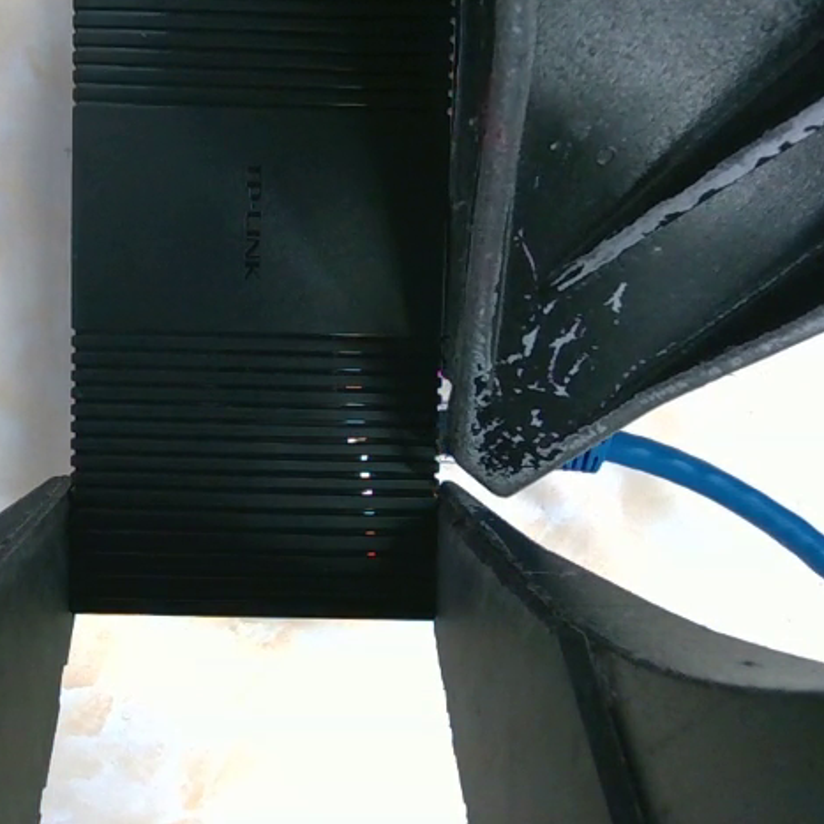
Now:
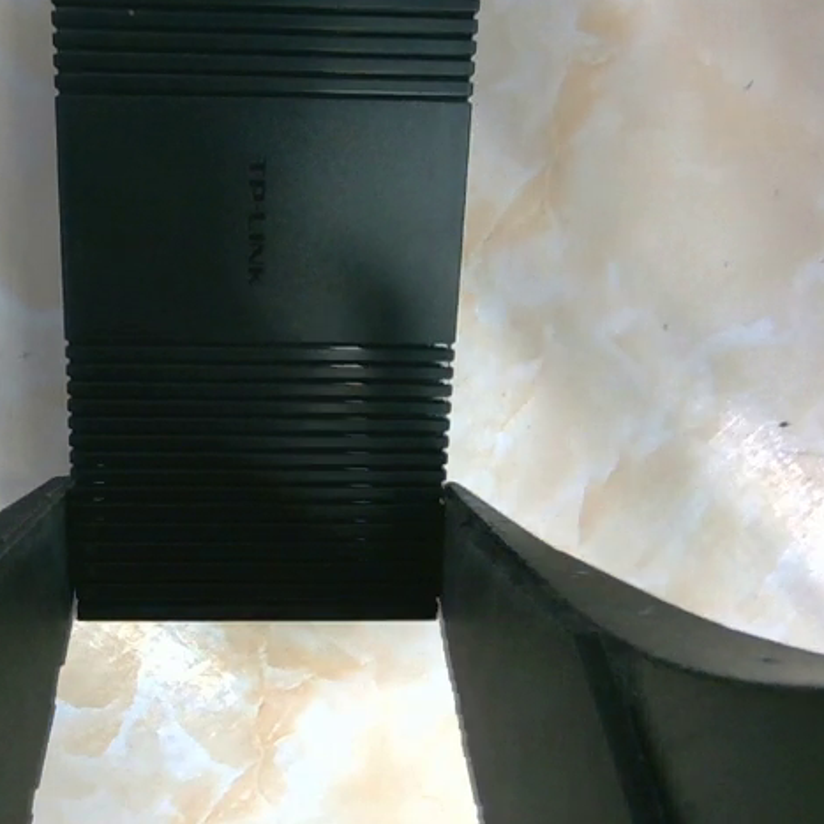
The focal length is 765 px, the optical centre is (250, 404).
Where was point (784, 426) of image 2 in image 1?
hidden
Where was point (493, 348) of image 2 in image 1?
hidden
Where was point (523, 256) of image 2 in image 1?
hidden
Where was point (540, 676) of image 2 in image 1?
on the gripper
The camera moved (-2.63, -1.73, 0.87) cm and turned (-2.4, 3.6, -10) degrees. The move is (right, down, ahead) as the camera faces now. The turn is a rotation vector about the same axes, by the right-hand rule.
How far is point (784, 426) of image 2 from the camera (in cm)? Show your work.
In image 1: hidden, so can't triangulate
Depth ≈ 17.8 cm
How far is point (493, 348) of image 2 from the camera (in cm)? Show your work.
In image 1: hidden, so can't triangulate
Depth ≈ 16.3 cm
